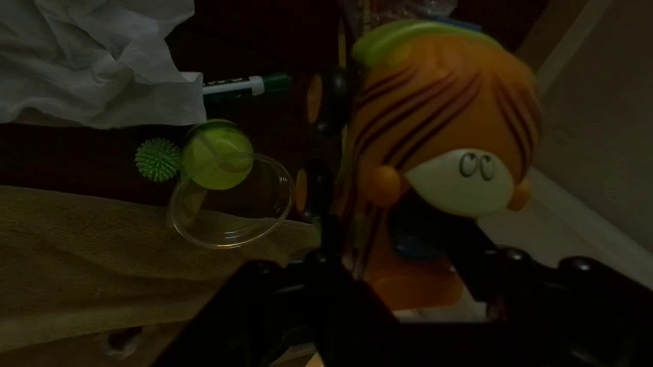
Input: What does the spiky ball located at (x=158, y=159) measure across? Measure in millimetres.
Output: The spiky ball located at (x=158, y=159): about 38 millimetres.
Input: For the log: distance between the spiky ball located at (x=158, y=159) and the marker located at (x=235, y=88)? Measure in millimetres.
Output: Just about 92 millimetres.
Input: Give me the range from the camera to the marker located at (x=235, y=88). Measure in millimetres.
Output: About 330 millimetres.
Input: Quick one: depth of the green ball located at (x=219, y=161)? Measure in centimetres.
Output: Roughly 31.3 centimetres from the viewpoint.
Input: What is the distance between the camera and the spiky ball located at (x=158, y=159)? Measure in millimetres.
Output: It's about 329 millimetres away.
